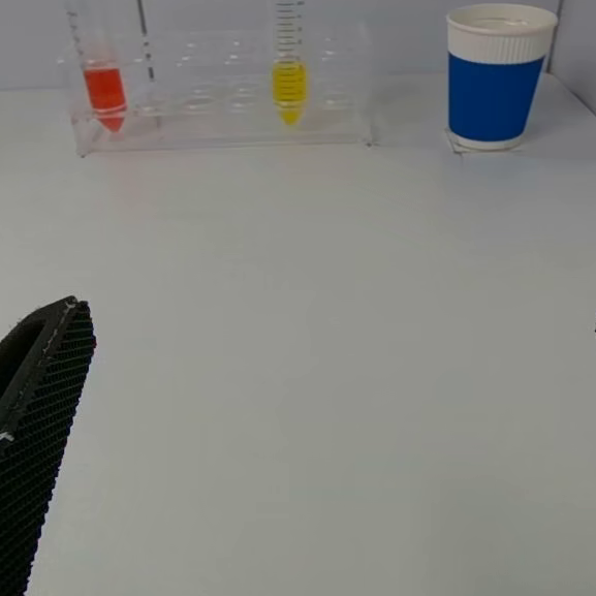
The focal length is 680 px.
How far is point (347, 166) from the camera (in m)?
0.503
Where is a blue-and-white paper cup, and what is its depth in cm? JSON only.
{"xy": [502, 33], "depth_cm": 45.3}
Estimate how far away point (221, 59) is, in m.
0.628
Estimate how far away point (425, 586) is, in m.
0.233
